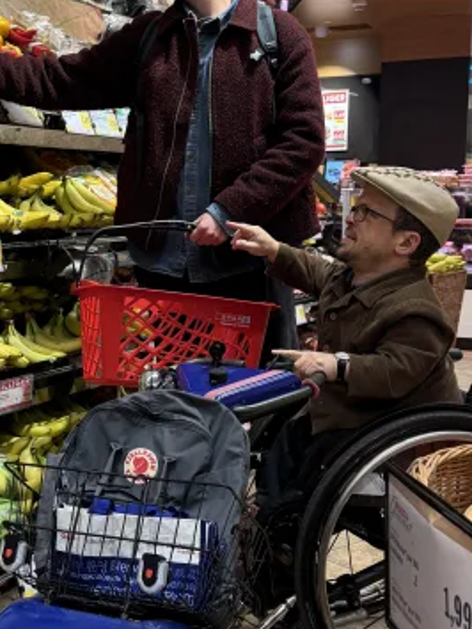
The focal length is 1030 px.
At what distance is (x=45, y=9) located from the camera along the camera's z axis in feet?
12.9

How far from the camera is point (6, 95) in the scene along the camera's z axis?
9.82 ft

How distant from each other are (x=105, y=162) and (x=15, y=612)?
2.59m

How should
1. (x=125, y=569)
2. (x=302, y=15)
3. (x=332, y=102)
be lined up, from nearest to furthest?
(x=125, y=569), (x=302, y=15), (x=332, y=102)

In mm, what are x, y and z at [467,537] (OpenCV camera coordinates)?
(255, 248, 1174)

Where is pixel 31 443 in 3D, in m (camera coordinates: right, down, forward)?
(-0.67, 0.42, 3.32)

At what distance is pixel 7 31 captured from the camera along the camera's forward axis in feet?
11.5

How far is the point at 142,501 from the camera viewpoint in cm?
184

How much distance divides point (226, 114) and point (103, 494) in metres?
1.27

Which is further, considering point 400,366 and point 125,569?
point 400,366

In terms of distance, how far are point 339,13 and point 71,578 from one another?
14122 mm

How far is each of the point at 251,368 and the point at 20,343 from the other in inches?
48.1

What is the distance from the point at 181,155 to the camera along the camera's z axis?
2832 mm

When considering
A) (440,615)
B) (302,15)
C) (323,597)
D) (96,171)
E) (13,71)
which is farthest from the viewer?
(302,15)

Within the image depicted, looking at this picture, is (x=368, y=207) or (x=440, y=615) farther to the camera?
(x=368, y=207)

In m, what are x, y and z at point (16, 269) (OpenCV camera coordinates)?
(-0.69, -0.14, 3.18)

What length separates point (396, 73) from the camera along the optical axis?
658 inches

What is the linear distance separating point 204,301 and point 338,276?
1.62ft

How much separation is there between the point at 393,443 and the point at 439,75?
14.9 m

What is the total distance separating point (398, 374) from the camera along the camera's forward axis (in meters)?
2.43

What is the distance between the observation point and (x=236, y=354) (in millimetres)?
2445

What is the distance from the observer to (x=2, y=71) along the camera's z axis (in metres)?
2.95

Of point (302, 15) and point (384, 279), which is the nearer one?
point (384, 279)
